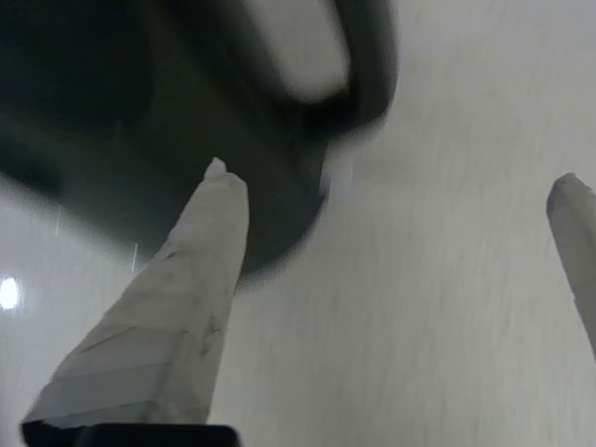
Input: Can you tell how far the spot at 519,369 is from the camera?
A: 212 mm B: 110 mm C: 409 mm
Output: A
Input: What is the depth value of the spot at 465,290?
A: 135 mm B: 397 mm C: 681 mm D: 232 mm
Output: D
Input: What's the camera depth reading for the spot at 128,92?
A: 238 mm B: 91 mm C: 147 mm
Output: C
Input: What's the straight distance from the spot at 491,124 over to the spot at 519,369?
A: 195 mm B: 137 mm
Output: B
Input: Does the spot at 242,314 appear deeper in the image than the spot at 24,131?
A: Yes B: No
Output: A
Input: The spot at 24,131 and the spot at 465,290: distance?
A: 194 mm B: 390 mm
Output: A
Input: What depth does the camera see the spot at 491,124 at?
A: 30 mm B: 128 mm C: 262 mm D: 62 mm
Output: C
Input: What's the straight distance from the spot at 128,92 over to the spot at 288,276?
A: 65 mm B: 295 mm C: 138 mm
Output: C
